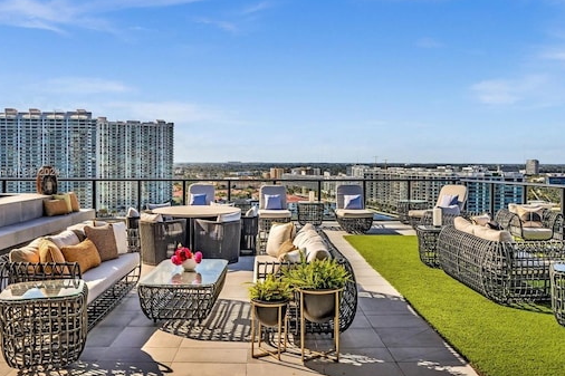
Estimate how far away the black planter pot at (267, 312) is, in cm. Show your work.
Edges: (251, 303), (287, 303)
Real span ≈ 25.5 cm
Span in the image = 287 - 251 = 36 px
Focal length ≈ 480 px
Distance = focal length · real span / span in the image = 480 · 25.5 / 36 = 340.0 cm
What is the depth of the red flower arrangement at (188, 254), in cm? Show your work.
Edges: (170, 257), (202, 257)
Real span ≈ 29.8 cm
Span in the image = 202 - 170 = 32 px
Distance = focal length · real span / span in the image = 480 · 29.8 / 32 = 447.0 cm
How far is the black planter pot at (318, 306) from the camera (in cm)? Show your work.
Edges: (300, 306), (339, 306)
Real span ≈ 27.7 cm
Span in the image = 339 - 300 = 39 px
Distance = focal length · real span / span in the image = 480 · 27.7 / 39 = 340.9 cm
